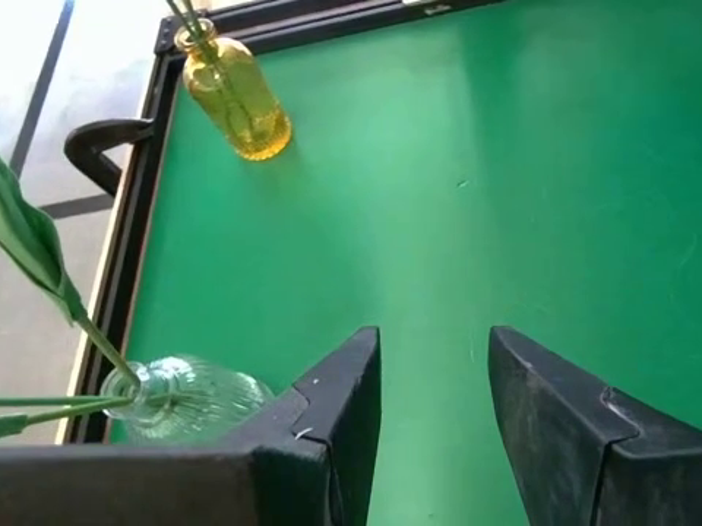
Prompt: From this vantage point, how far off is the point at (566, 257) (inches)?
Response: 13.9 inches.

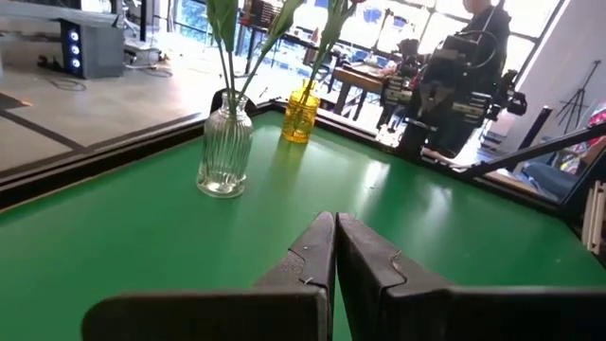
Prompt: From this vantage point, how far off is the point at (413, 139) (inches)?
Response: 28.4 inches.

